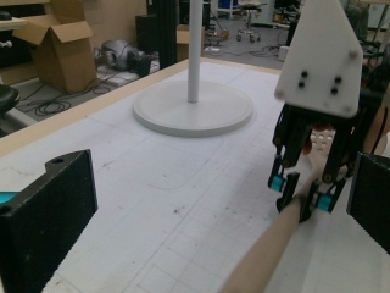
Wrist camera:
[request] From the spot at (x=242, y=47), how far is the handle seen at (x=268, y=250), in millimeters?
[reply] Straight line: 3491 mm.
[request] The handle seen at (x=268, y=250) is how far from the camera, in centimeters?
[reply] Close to 21.6 cm.
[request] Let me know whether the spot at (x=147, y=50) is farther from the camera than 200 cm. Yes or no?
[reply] Yes
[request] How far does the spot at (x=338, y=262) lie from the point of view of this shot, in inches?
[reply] Its depth is about 8.8 in.
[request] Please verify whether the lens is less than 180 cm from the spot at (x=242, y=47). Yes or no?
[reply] No
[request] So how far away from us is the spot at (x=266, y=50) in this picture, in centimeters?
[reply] The camera is 329.9 cm from the spot at (x=266, y=50).
